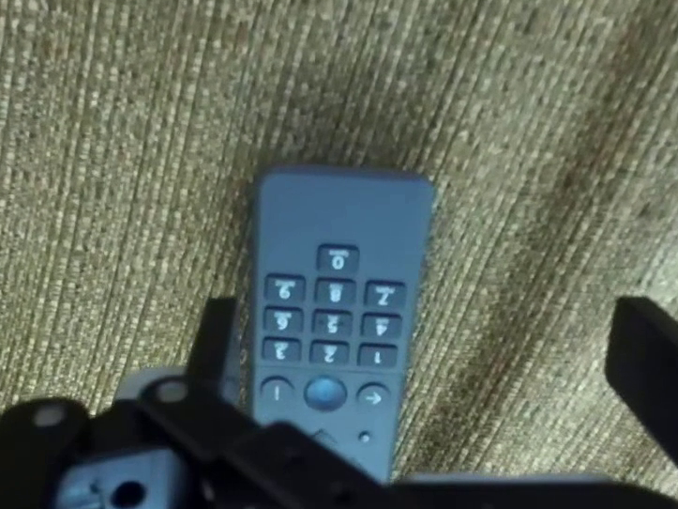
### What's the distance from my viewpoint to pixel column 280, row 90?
About 7.0 inches

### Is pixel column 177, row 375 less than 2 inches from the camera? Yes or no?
No

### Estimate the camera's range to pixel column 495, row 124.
About 7.3 inches

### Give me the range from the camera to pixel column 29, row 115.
About 7.0 inches

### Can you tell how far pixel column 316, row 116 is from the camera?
About 7.2 inches

